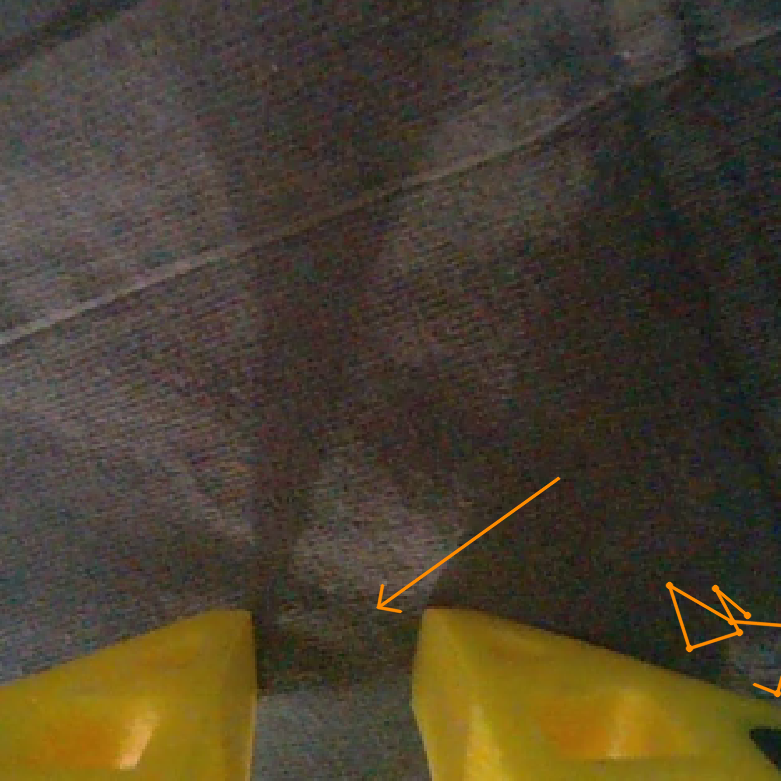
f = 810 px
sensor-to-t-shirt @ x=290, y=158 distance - 0.08 metres
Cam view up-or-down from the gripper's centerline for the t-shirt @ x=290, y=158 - up
